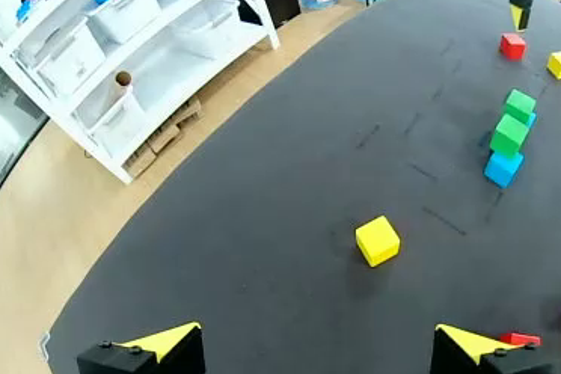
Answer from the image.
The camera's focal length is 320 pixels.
(1) Splitting the image with a vertical line between the green cube at x=510, y=131 and the yellow cube at x=377, y=237, is the yellow cube at x=377, y=237 in the left or right part?
Solution: left
(2) To move the view from the blue cube at x=501, y=169 over to the yellow cube at x=377, y=237, should the camera pan left or right?
Solution: left
(3) In a Cartesian frame with y pointing up over the image, would subtracting the y of the blue cube at x=501, y=169 from the y of the yellow cube at x=377, y=237 give a negative or positive number?
Solution: negative
(4) Swinging the camera right or left: which one points it more at the blue cube at x=501, y=169?
Solution: right
